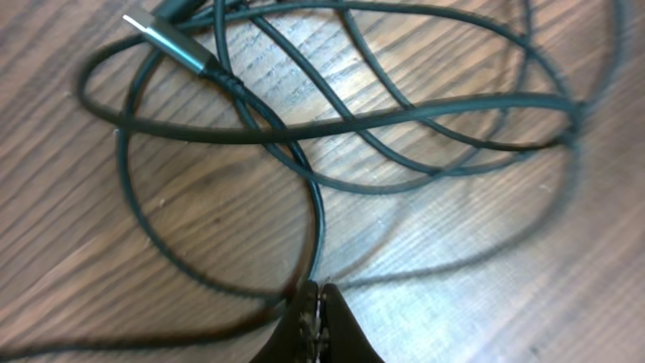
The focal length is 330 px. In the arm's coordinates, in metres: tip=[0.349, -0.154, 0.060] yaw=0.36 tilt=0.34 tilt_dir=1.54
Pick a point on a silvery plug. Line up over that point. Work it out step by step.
Silvery plug: pixel (166, 31)
Spot straight below the gripper: (303, 230)
Offset right in the picture ≈ -0.056 m
Offset up in the picture ≈ 0.086 m
Picture right, in the arm's axes = (cos(yaw), sin(yaw)) = (cos(0.36), sin(0.36)) = (0.936, 0.352)
Picture up, in the arm's axes = (-sin(yaw), cos(yaw)) = (-0.352, 0.936)
Move = offset right × picture right + offset up × picture up = -0.056 × (0.936, 0.352) + 0.086 × (-0.352, 0.936) = (-0.083, 0.061) m
Goal = tip + move = (0.349, -0.154) + (-0.083, 0.061) = (0.266, -0.093) m
Distance to move = √((-0.083)² + 0.061²) = 0.103 m
Lined up before moving (within 0.02 m)? 0.103 ≥ 0.02, so no
